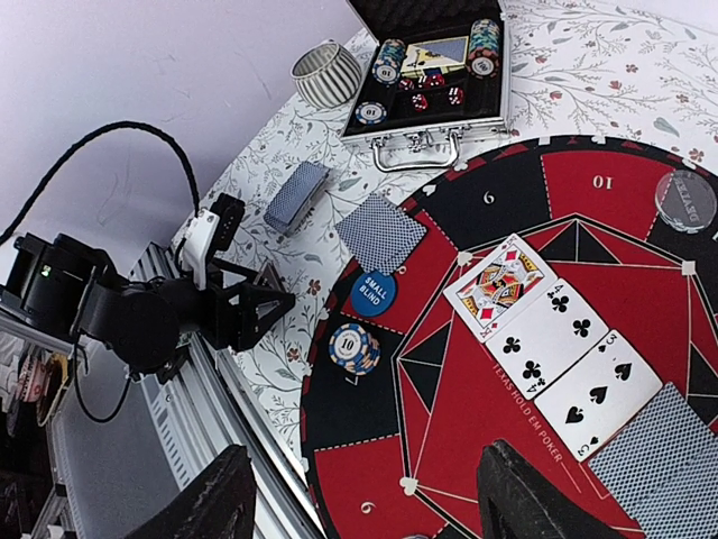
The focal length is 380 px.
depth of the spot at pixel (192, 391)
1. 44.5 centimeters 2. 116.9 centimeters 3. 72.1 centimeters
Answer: 1
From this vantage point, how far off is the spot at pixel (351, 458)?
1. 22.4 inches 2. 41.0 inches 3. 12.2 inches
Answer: 3
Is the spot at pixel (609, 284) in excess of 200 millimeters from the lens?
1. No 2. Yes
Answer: 2
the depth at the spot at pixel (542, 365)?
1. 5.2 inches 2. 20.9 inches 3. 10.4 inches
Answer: 3
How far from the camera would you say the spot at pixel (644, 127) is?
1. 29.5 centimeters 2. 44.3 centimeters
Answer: 1
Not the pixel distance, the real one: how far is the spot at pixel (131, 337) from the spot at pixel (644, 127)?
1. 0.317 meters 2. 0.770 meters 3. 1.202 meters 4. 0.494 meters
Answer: 4
